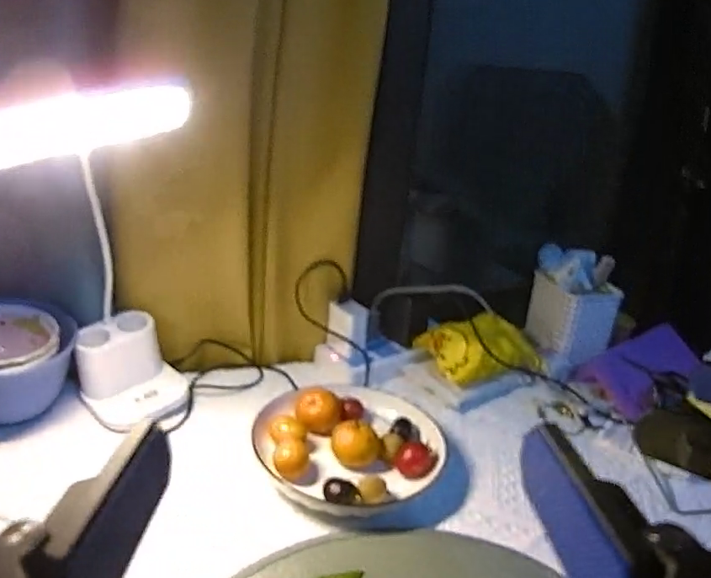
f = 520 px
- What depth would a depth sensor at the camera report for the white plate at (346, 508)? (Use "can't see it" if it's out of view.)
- 37.5 centimetres
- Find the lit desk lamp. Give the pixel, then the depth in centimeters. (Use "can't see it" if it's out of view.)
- (129, 391), 49.2 centimetres
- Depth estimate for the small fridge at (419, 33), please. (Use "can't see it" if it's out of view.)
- can't see it
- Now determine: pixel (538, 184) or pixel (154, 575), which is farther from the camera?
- pixel (538, 184)
